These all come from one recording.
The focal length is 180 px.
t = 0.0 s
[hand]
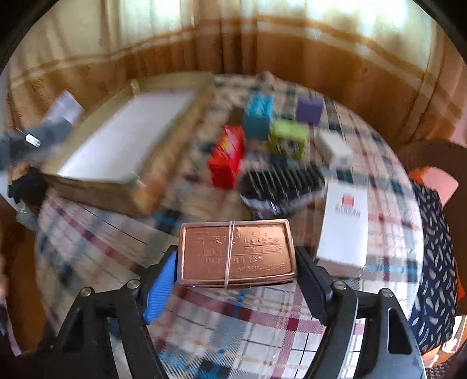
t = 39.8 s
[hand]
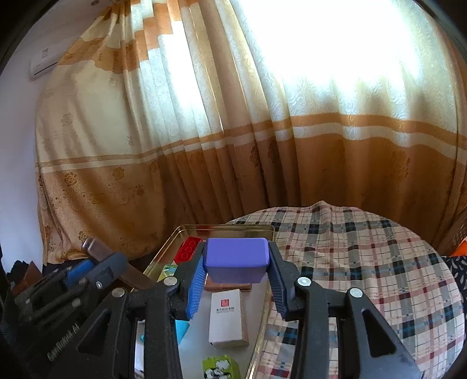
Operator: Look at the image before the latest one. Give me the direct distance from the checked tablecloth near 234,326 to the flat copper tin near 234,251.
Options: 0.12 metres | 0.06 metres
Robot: 0.06 metres
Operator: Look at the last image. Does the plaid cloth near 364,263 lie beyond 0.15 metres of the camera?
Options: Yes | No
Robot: Yes
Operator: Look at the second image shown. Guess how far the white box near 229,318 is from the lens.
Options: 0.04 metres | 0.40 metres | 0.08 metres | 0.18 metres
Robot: 0.18 metres
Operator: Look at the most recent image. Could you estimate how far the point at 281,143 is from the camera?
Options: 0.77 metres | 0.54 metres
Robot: 0.54 metres
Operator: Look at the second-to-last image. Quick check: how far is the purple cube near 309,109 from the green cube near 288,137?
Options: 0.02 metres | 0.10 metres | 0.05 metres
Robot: 0.10 metres
